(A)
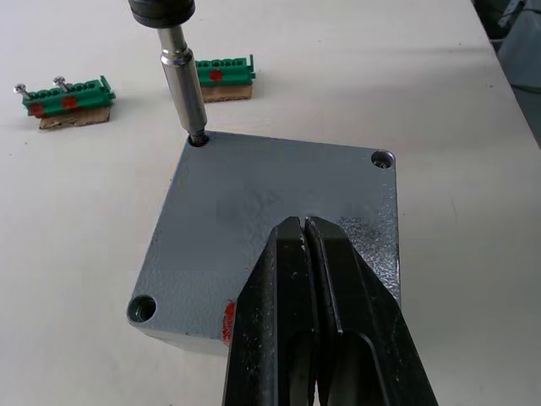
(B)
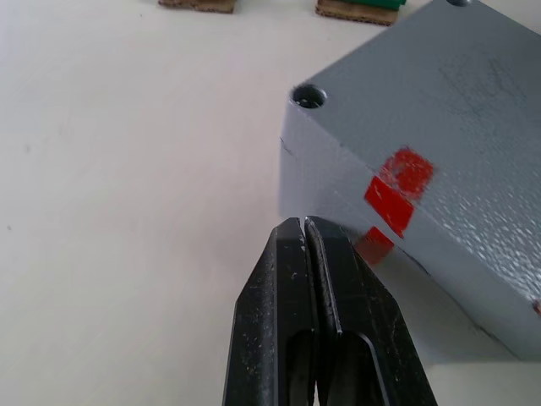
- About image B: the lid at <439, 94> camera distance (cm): 8.1
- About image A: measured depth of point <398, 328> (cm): 6.1
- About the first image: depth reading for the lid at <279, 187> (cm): 11.1
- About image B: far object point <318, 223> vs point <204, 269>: point <204, 269>
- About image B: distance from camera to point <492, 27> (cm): 9.3
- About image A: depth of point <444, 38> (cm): 24.4
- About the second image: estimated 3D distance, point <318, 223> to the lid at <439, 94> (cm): 4.4
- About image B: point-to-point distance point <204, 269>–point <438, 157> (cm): 8.2
